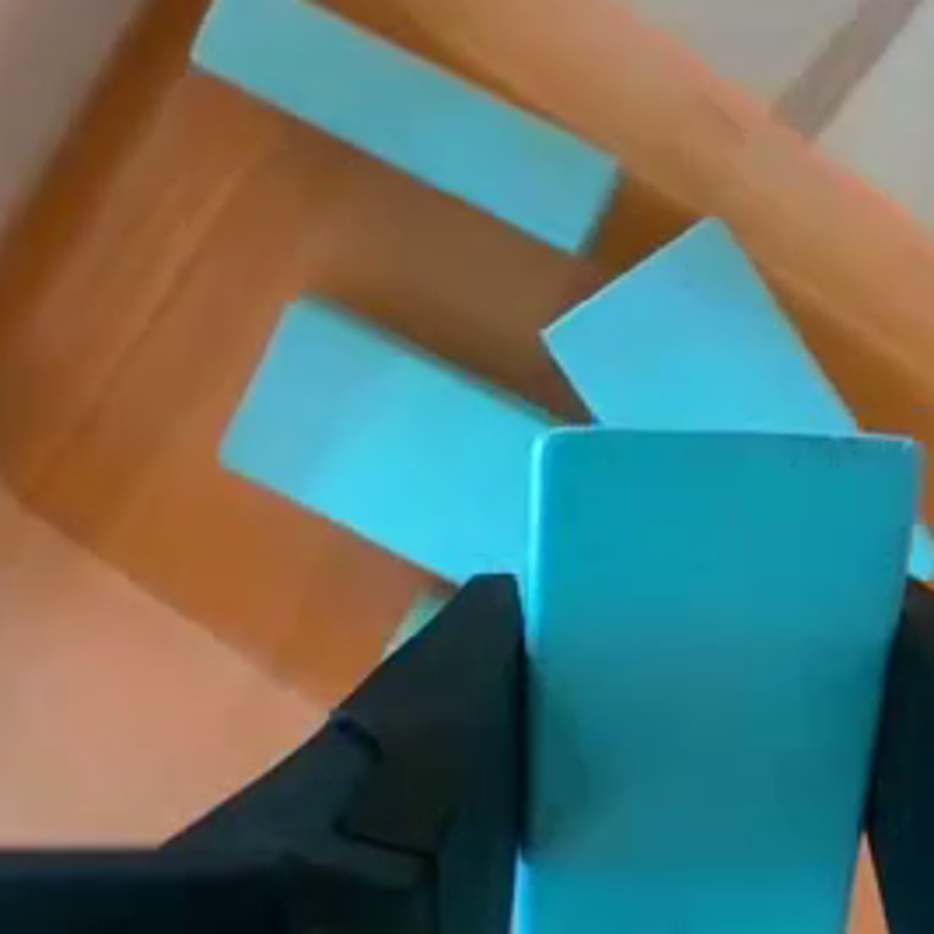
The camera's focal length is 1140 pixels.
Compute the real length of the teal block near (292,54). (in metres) 0.061 m.
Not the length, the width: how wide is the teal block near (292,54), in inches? 0.6 in.
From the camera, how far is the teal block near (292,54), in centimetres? 15.5 cm.
